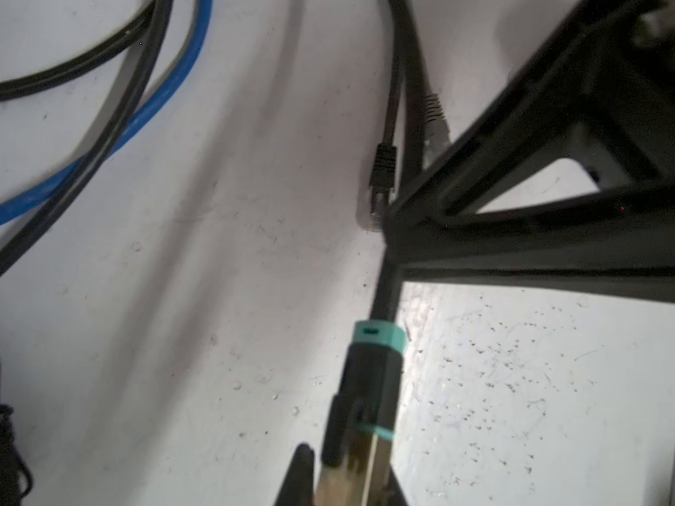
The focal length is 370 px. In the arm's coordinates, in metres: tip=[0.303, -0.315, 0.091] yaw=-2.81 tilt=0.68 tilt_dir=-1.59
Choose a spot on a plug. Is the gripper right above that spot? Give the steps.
Plug: pixel (348, 500)
Where the gripper would land: (286, 398)
Gap right in the image ≈ -0.005 m, after correcting for the viewing angle (in raw pixels, the point is right of the landing spot)
Gap up in the image ≈ 0.003 m
Image right, in the arm's axes = (cos(yaw), sin(yaw)) = (cos(-2.81), sin(-2.81)) = (-0.946, -0.326)
Image up, in the arm's axes = (-sin(yaw), cos(yaw)) = (0.326, -0.946)
Move = gap right · image right + gap up · image up = -0.005 · (-0.946, -0.326) + 0.003 · (0.326, -0.946) = (0.006, -0.001) m
New position = tip + move = (0.303, -0.315) + (0.006, -0.001) = (0.309, -0.316) m
Length of the move = √(0.006² + (-0.001)²) = 0.006 m
Lined up (within 0.02 m)? 0.006 < 0.02, so yes
